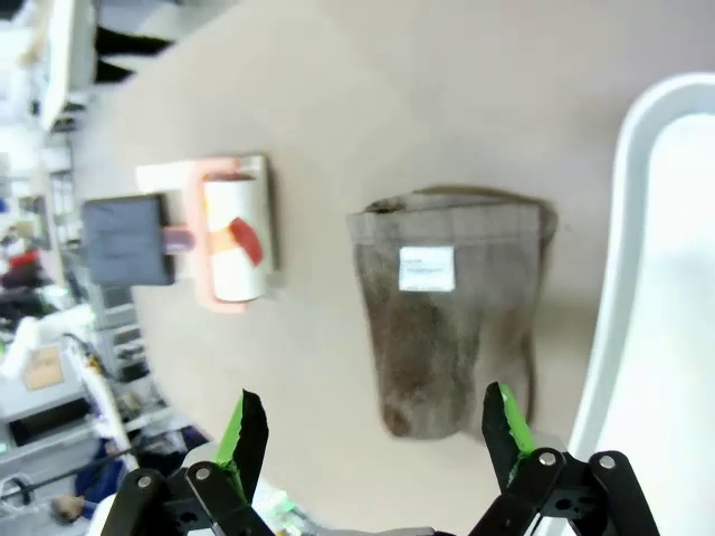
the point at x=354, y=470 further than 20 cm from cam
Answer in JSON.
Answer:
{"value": true}
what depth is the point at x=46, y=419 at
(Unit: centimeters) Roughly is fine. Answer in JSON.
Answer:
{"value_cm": 387}
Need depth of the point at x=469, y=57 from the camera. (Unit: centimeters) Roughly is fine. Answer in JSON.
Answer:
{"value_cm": 21}
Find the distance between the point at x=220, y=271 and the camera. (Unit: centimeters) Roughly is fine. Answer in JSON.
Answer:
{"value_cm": 34}
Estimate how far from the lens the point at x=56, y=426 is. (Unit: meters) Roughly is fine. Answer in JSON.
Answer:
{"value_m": 3.97}
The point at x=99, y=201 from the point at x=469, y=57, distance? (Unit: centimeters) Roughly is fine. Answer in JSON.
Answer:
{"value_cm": 32}
